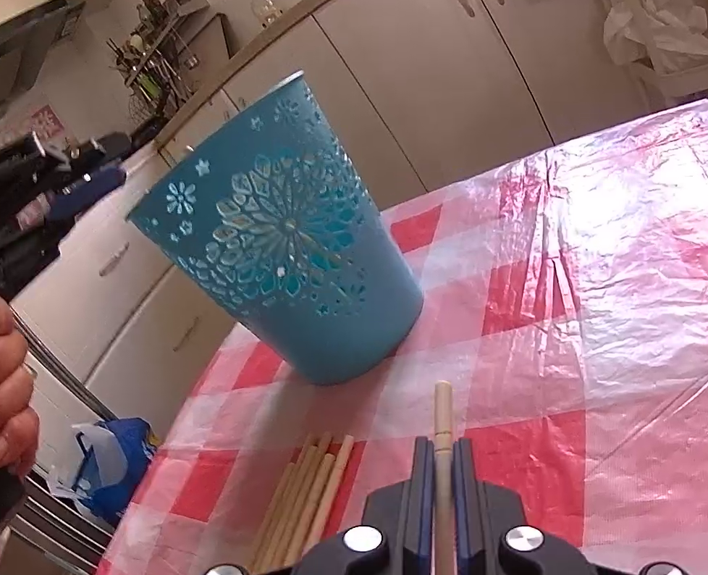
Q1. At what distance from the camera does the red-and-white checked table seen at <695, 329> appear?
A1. 13.9 cm

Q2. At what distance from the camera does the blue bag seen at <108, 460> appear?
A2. 70.5 cm

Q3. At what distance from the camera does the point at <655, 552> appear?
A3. 9.2 cm

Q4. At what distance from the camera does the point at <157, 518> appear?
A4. 28.0 cm

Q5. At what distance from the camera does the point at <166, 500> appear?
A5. 29.0 cm

